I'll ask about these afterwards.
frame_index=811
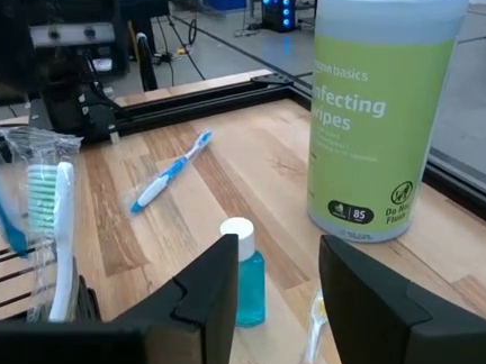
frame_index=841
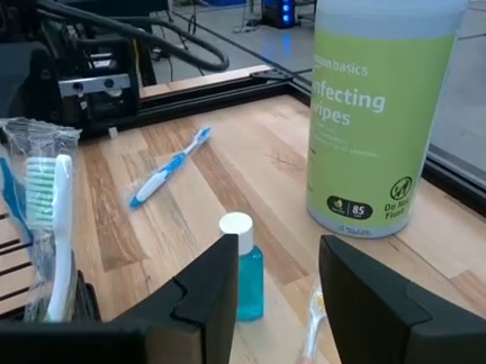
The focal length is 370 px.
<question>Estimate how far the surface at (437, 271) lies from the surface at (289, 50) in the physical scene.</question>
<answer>Around 3951 millimetres, point to point.</answer>
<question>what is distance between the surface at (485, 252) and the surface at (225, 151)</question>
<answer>roughly 319 millimetres</answer>
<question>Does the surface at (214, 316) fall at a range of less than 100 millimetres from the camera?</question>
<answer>yes</answer>
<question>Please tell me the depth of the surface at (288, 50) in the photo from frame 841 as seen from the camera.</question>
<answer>3952 millimetres, roughly.</answer>
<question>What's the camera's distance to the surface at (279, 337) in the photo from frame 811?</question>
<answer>Estimated at 270 millimetres.</answer>
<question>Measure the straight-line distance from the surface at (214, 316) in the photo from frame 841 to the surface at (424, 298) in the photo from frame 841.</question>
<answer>My estimate is 38 millimetres.</answer>
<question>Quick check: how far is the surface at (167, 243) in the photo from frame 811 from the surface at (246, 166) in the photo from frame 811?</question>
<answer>approx 161 millimetres</answer>
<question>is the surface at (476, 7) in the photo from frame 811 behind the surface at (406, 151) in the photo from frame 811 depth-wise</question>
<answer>yes</answer>
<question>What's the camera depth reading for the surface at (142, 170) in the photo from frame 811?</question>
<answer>Its depth is about 482 millimetres.</answer>
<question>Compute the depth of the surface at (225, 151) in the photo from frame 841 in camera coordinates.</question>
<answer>It's about 503 millimetres away.</answer>
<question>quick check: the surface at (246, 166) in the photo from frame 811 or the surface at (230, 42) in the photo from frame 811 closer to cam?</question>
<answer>Pretty sure it's the surface at (246, 166) in the photo from frame 811.</answer>
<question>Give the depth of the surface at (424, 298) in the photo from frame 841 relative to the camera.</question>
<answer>The camera is 66 millimetres from the surface at (424, 298) in the photo from frame 841.</answer>
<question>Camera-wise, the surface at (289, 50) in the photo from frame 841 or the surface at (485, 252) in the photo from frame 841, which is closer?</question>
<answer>The surface at (485, 252) in the photo from frame 841 is closest.</answer>
